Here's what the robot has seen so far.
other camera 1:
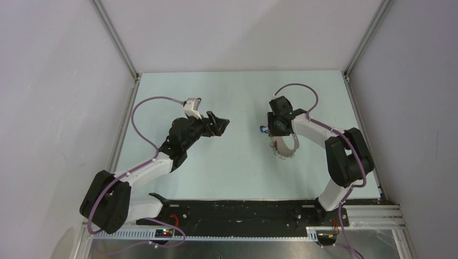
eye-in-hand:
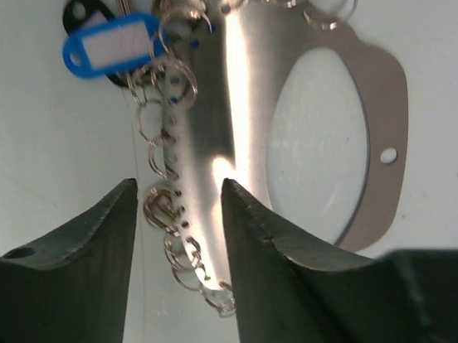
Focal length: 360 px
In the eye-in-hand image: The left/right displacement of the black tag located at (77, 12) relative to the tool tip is 5 centimetres to the left.
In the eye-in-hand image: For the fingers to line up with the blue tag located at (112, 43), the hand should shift 3 centimetres to the left.
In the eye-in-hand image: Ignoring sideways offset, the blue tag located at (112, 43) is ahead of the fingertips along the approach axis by 6 centimetres.
